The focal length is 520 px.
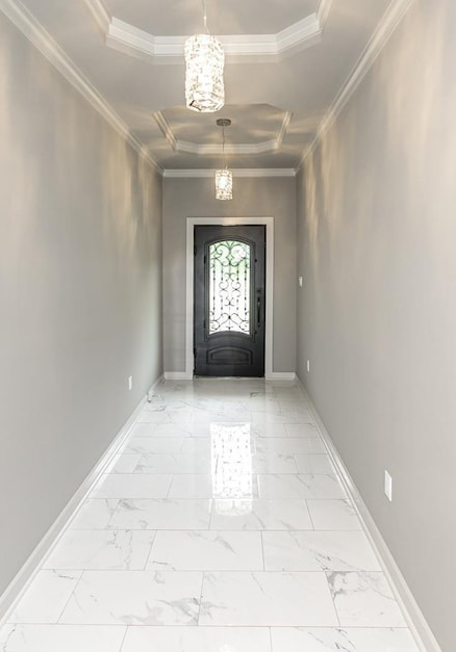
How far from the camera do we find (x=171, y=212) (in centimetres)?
632

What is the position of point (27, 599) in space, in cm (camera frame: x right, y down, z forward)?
(-86, 117, 232)

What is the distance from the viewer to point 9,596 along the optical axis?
2.25 metres

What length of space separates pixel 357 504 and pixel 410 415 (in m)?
1.13

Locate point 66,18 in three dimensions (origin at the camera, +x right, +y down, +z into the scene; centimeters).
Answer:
(-75, -143, 232)

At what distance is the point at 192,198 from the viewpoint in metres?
6.30

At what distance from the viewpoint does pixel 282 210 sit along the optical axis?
6267 millimetres

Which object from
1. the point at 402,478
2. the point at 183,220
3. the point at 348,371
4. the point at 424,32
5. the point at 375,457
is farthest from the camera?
the point at 183,220

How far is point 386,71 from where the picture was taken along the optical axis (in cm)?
246

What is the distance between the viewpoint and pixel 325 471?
146 inches

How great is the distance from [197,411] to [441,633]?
3.54m

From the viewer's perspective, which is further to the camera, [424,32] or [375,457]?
[375,457]

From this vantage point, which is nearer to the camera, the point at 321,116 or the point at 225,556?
the point at 225,556

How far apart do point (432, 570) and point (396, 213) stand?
145 cm

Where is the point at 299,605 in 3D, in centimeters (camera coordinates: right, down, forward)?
(30, 117, 228)

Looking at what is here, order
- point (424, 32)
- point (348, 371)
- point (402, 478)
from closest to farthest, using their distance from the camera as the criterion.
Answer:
point (424, 32) → point (402, 478) → point (348, 371)

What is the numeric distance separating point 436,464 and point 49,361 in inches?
73.9

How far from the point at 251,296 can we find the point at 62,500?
396 centimetres

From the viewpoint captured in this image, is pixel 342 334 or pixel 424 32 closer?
pixel 424 32

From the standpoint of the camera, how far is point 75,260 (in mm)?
3112

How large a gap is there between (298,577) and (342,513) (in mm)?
707

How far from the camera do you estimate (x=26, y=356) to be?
2421 mm

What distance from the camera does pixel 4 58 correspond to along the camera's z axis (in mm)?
2130
